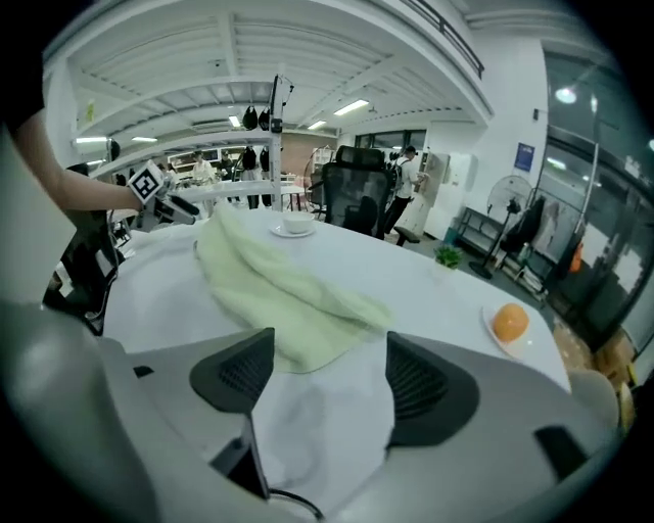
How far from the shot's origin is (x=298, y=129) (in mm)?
4394

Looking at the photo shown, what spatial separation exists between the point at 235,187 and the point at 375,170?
1.112m

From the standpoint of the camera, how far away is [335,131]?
4778 millimetres

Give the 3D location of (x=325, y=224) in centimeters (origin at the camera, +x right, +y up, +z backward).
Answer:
(-1.3, 12.5, -54.7)

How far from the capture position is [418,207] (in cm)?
283.8

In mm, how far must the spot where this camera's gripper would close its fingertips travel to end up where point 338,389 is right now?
103

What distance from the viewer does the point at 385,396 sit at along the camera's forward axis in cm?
13.5

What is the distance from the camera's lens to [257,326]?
0.201 meters

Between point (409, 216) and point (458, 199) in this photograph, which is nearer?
point (458, 199)

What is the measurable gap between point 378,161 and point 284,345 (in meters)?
1.194

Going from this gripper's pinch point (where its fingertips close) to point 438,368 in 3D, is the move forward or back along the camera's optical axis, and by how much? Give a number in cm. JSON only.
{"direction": "back", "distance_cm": 6.2}

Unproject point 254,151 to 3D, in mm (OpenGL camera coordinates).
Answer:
(-777, 1123, -1326)

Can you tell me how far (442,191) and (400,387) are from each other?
327.5cm

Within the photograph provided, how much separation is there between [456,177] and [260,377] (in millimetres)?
3332

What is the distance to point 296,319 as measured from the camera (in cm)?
22.0

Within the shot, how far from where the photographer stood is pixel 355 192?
40.84 inches

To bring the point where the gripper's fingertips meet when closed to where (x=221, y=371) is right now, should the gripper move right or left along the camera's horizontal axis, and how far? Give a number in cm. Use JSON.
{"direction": "left", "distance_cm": 3.5}

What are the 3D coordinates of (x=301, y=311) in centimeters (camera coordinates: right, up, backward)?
(-4.3, -8.3, -23.4)

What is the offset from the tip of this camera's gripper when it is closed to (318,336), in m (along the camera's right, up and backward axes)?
(-0.008, -0.055, -0.093)

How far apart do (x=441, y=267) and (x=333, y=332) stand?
0.901 feet

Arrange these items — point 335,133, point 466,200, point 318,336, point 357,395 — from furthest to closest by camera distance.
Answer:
point 335,133 → point 466,200 → point 318,336 → point 357,395

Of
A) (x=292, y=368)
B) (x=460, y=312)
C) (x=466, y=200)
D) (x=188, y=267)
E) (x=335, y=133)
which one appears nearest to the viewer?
(x=292, y=368)

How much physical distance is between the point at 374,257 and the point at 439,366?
13.73 inches

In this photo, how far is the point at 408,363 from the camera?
0.064m

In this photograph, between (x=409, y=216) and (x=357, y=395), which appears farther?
(x=409, y=216)

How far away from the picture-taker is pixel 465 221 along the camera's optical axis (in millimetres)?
2188
